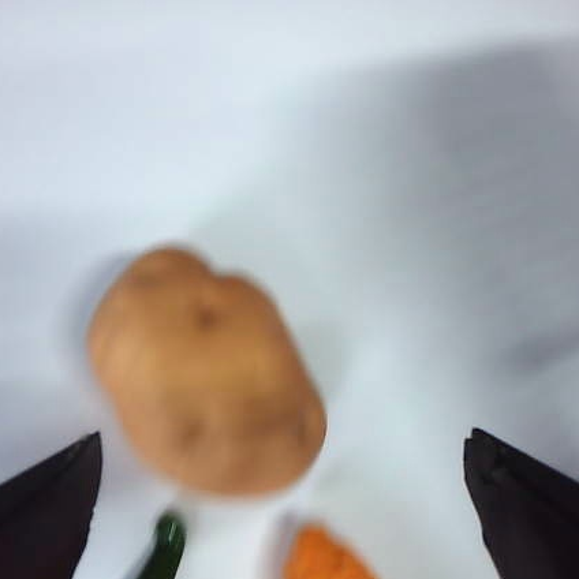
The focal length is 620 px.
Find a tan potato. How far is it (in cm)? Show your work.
Location: (198, 366)
Edge pixels: (143, 255), (261, 492)
Size in pixels = sqrt((261 - 143)^2 + (492 - 255)^2) = 265 px
Physical size: about 8.9 cm
Distance from the camera = focal length * physical size / size in pixels = 620 * 8.9 / 265 = 20.8 cm
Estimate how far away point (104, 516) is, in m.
0.23
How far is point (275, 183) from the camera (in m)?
0.29
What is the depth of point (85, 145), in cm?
26.4
